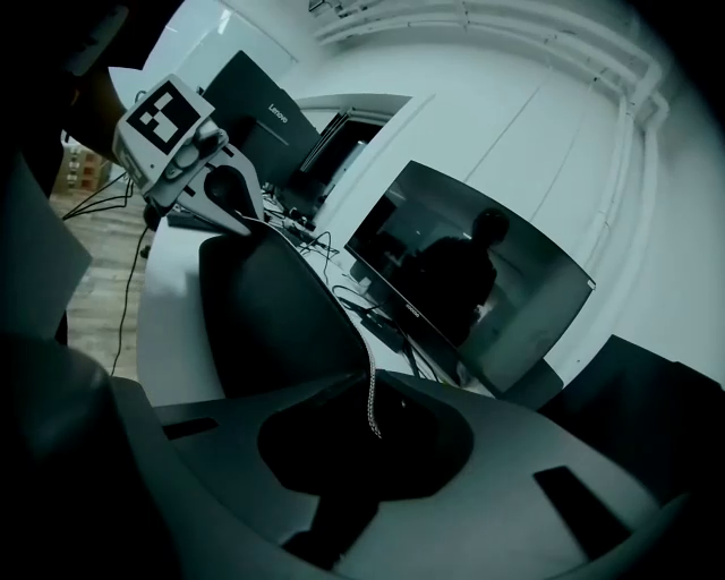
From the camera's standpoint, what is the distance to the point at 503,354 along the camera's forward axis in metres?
0.317

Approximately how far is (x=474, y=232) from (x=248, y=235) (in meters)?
0.449

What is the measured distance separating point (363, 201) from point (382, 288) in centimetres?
49.2

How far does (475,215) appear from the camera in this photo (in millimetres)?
369

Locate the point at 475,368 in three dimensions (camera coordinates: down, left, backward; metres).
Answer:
(0.191, -0.250, -0.346)

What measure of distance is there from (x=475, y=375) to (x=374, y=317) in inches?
11.47

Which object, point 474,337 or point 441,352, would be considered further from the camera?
point 441,352

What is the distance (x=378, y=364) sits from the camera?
0.351 m

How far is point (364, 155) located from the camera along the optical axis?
0.794 meters

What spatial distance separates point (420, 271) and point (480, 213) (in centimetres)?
21.3

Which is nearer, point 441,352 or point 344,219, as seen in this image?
point 441,352

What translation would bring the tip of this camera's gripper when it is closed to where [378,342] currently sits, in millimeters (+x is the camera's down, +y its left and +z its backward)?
(85, -32, -315)

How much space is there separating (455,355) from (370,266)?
0.331 m

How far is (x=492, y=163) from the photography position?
1.728ft

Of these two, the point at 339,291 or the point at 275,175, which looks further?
the point at 275,175

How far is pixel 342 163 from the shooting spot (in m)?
1.255

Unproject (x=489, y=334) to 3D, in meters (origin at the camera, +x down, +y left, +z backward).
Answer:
(0.107, -0.275, -0.338)

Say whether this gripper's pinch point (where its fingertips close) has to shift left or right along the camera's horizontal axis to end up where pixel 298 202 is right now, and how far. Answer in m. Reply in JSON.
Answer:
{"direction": "left", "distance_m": 0.388}

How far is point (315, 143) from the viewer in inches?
25.93

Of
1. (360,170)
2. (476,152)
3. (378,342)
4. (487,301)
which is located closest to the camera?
(487,301)

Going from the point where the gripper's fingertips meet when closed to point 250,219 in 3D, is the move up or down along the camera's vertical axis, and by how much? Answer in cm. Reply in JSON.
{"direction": "up", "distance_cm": 13.6}

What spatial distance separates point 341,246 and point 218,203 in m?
0.706

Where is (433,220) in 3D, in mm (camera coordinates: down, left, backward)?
(-180, -170, -422)

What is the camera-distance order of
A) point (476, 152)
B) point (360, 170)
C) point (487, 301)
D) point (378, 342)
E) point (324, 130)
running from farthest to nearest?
1. point (324, 130)
2. point (360, 170)
3. point (476, 152)
4. point (378, 342)
5. point (487, 301)

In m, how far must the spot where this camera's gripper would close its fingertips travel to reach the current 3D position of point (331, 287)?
0.419

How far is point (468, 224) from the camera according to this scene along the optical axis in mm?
377

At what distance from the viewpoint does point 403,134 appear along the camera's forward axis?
0.716 metres
